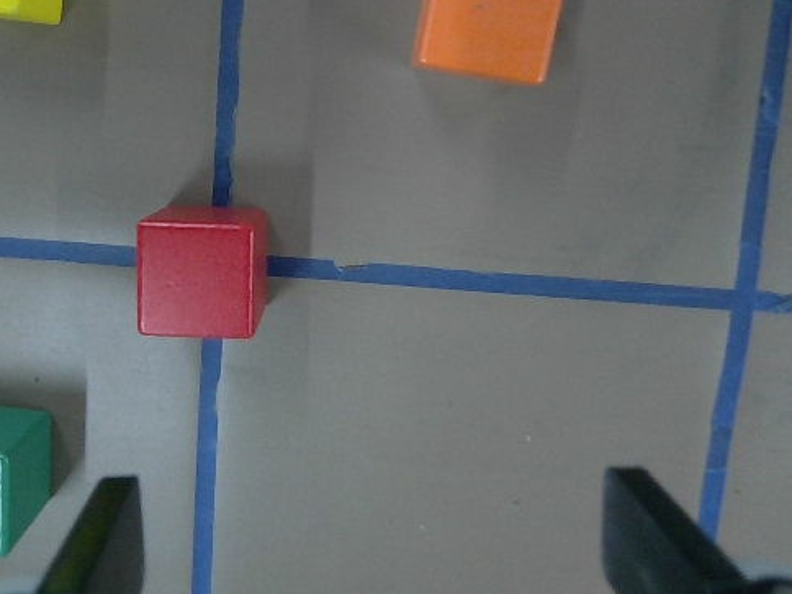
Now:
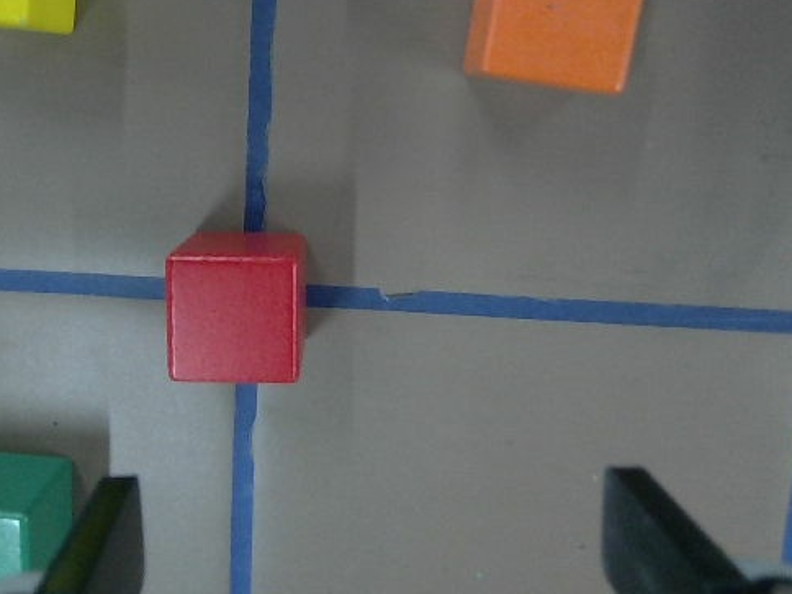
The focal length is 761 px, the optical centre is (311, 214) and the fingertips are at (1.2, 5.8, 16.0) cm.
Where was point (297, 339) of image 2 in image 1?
[253, 299]
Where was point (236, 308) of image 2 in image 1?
[200, 269]
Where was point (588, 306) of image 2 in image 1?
[522, 280]
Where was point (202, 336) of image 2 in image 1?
[168, 294]
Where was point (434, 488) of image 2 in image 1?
[382, 445]
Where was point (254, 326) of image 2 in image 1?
[215, 286]
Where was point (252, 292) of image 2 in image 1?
[214, 255]
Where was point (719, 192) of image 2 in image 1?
[641, 178]
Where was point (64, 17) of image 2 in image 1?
[52, 9]
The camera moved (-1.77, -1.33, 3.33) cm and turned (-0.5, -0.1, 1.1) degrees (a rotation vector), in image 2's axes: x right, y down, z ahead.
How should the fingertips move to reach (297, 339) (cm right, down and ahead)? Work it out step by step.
Same point in image 1: (253, 299)
Lens distortion: small
Corrected for the turn = (253, 299) rotated by (0.5, 0.1, -1.1) degrees = (256, 293)
Shift in y = 293 - 339 = -46 px
Pixels from centre = 293 - 214 = 79 px
Depth = (focal length * move down - pixels from centre * move ahead) / shift = (761 * (-1.33) - 79 * 3.33) / (-46) = (-1012.13 - 263.07) / (-46) = -1275.2 / (-46) = 27.7 cm
Right of the camera = (x - centre x) * depth / focal length = (297 - 311) * 27.7 / 761 = -0.5 cm
Down from the camera = (y - centre y) * depth / focal length = (339 - 214) * 27.7 / 761 = 4.5 cm
From the fingertips = (right, down, depth) - fingertips = (-0.5, 4.5, 27.7) - (1.2, 5.8, 16.0) = (-1.7, -1.3, 11.7) cm
Would closing now pinch that exact spot? no
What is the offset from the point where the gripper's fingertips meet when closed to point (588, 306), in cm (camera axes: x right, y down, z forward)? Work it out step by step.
Same point in image 1: (522, 280)
Lens distortion: small
Corrected for the turn = (522, 280) rotated by (0.5, 0.1, -1.1) degrees = (524, 269)
Shift in x = 524 - 588 = -64 px
Pixels from centre = 524 - 311 = 213 px
Depth = (focal length * move right - pixels from centre * move ahead) / shift = (761 * (-1.77) - 213 * 3.33) / (-64) = (-1346.97 - 709.29) / (-64) = -2056.26 / (-64) = 32.1 cm
Right of the camera = (x - centre x) * depth / focal length = (588 - 311) * 32.1 / 761 = 11.7 cm
Down from the camera = (y - centre y) * depth / focal length = (306 - 214) * 32.1 / 761 = 3.9 cm
From the fingertips = (right, down, depth) - fingertips = (11.7, 3.9, 32.1) - (1.2, 5.8, 16.0) = (10.5, -1.9, 16.1) cm
Would closing now pinch that exact spot? no
